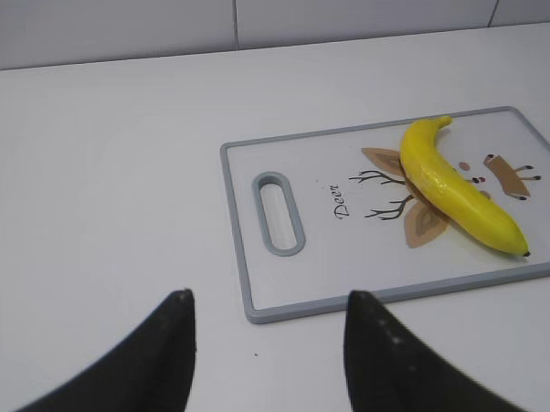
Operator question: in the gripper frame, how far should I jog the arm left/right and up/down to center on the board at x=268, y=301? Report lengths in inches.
To line the gripper up with the board at x=268, y=301 in its own frame, it should move 0.1 in to the right and 5.6 in down.
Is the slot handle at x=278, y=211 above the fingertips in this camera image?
Yes.
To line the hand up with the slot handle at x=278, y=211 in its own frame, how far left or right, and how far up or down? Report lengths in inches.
Move 0.5 in to the right and 3.7 in down.
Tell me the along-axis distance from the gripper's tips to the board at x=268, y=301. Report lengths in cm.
About 23.2 cm.
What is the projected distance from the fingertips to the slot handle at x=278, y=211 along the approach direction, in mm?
The slot handle at x=278, y=211 is 325 mm ahead.
